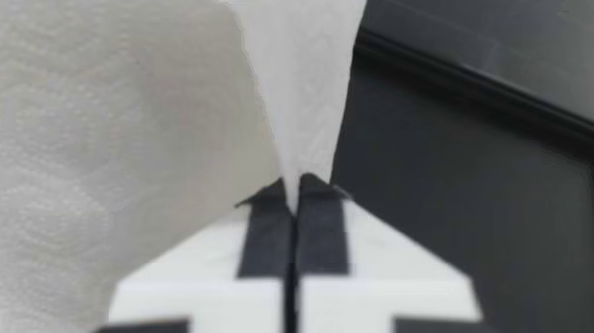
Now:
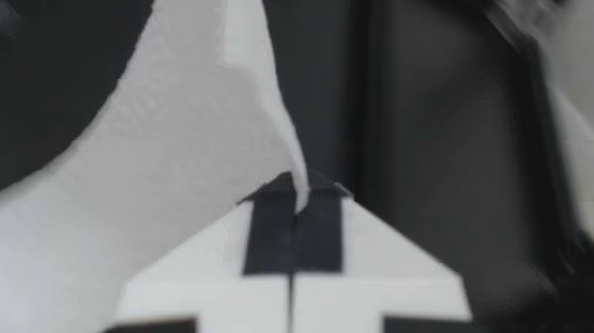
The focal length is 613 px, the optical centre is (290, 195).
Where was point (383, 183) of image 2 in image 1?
out of view
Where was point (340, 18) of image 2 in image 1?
[581, 217]
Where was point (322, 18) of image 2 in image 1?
[566, 218]
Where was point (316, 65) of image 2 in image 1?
[571, 263]
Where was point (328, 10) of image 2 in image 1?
[569, 210]
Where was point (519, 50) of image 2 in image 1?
out of view
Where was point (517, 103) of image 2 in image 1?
out of view
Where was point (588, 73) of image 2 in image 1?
out of view
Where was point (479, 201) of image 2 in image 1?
out of view
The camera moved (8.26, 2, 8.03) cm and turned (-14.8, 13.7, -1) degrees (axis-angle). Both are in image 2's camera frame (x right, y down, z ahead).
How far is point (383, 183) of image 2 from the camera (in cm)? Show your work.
In image 1: out of view, so can't triangulate
Estimated depth ~ 41.4 cm
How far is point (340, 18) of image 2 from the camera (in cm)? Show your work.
In image 1: (581, 217)
Lens distortion: small
Corrected for the turn = (581, 217) rotated by (14.8, -13.7, 1) degrees = (422, 64)
Parallax in x = 422 - 340 = 82 px
Pixels from centre = 422 - 290 = 132 px
Depth = (focal length * move right - pixels from centre * move ahead) / parallax = (613 * 8.26 - 132 * 8.03) / 82 = (5063.38 - 1059.96) / 82 = 4003.42 / 82 = 48.8 cm
